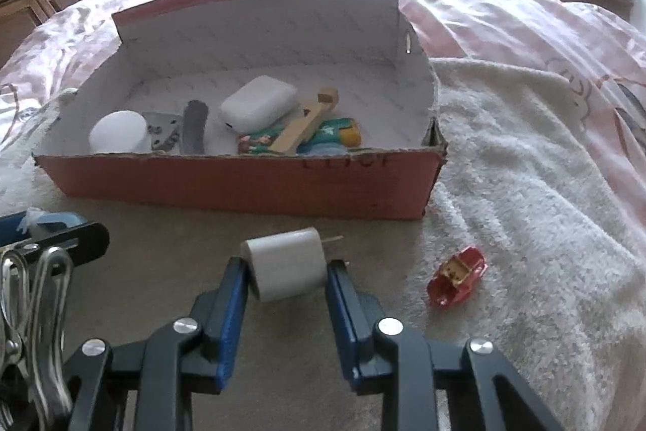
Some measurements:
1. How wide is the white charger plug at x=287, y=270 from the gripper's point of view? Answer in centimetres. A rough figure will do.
Around 3 cm across.
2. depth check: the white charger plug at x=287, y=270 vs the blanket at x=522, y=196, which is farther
That's the blanket.
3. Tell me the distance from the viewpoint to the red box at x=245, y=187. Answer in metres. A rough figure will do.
0.15 m, roughly.
